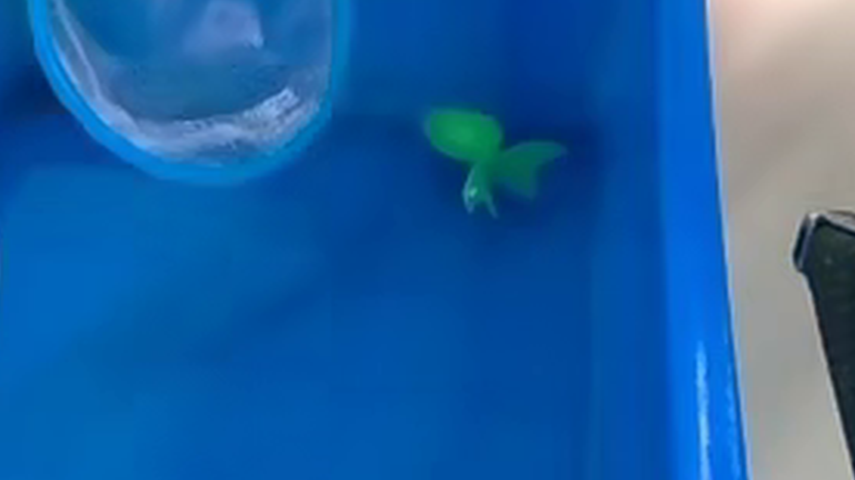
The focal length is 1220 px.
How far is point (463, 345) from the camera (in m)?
0.262
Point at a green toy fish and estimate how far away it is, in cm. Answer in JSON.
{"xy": [466, 134], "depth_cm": 31.3}
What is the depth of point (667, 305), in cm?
18.7
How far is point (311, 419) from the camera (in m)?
0.247
